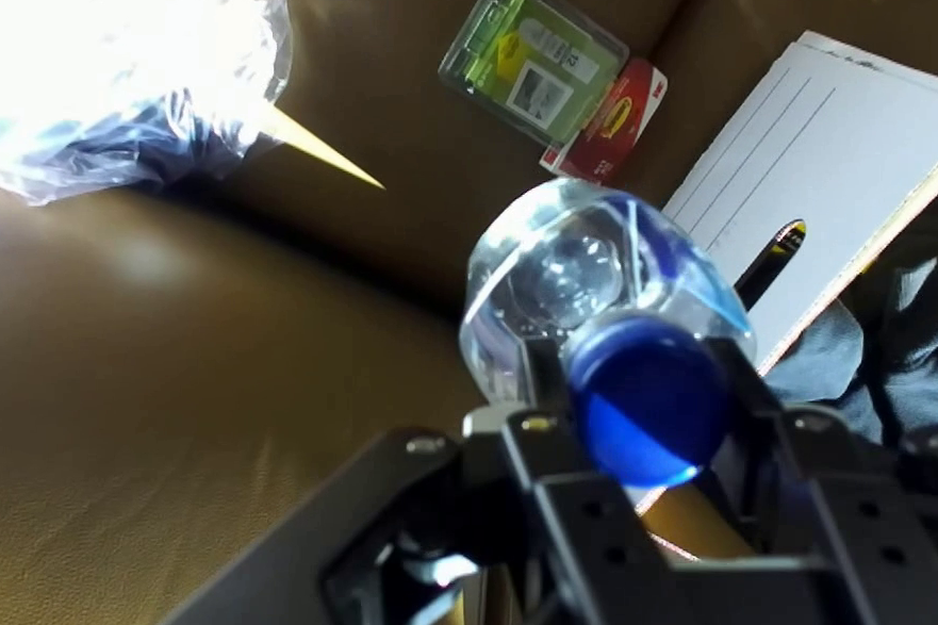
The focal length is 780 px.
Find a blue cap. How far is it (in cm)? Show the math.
Position in the image: (646, 378)
Edges: (635, 316), (667, 485)
Size in pixels = √((667 - 635)² + (485 - 316)²) = 172 px
Physical size ≈ 3.4 cm
Depth = focal length · physical size / size in pixels = 780 · 3.4 / 172 = 15.4 cm
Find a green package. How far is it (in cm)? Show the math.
Position in the image: (533, 62)
Edges: (471, 17), (601, 101)
Size in pixels = √((601 - 471)² + (101 - 17)²) = 155 px
Physical size ≈ 12.1 cm
Depth = focal length · physical size / size in pixels = 780 · 12.1 / 155 = 60.9 cm
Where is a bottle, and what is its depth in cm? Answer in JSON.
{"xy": [595, 280], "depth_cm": 19.2}
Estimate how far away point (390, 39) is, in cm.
58.9
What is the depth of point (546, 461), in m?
0.119
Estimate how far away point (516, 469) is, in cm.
11.7
